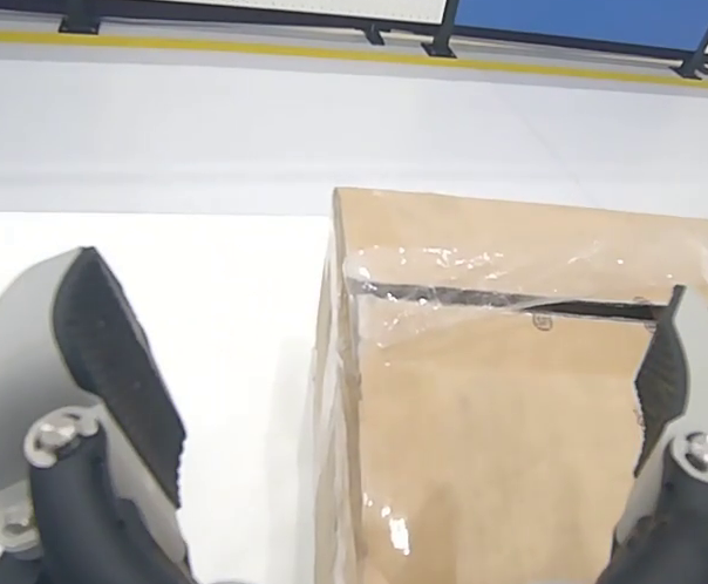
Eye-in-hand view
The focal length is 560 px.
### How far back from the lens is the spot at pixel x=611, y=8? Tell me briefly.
Estimated at 2.52 metres.

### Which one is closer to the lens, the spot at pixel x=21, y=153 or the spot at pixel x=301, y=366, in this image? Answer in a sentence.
The nearer one is the spot at pixel x=301, y=366.

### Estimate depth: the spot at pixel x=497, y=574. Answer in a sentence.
The depth is 0.20 metres.

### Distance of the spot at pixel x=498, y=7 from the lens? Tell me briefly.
Depth: 2.42 metres.

